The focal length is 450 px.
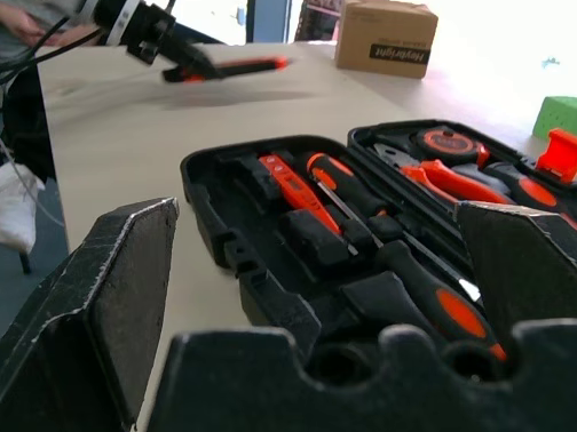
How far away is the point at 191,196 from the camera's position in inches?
11.56

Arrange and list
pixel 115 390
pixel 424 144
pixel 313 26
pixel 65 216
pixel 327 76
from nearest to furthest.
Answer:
1. pixel 115 390
2. pixel 65 216
3. pixel 424 144
4. pixel 327 76
5. pixel 313 26

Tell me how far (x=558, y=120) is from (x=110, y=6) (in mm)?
482

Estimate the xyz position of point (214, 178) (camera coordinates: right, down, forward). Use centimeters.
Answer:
(-5.6, -2.9, 34.3)

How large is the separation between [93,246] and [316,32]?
1.283 m

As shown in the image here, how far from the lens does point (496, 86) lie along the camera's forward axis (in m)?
0.683

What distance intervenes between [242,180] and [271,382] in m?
0.299

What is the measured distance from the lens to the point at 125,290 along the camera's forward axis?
6.9cm

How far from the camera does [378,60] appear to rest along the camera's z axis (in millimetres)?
656

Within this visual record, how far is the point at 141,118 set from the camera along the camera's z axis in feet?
1.391

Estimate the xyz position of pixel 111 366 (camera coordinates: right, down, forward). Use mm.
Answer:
(-25, 21, 64)

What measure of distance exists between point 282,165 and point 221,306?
13.7 cm

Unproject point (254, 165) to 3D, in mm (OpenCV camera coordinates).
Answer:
(-25, -39, 339)

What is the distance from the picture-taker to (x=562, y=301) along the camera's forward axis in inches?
2.63

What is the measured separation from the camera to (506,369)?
2.00 inches

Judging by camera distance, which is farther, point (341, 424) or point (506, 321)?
point (506, 321)

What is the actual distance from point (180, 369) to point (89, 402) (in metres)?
0.023

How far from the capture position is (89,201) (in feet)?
1.002

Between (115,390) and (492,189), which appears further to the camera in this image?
(492,189)

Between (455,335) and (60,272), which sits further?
(455,335)

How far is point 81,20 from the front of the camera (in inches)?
17.54

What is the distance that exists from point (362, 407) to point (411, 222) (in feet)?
0.843

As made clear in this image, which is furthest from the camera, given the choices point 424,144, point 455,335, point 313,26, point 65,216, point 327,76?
point 313,26
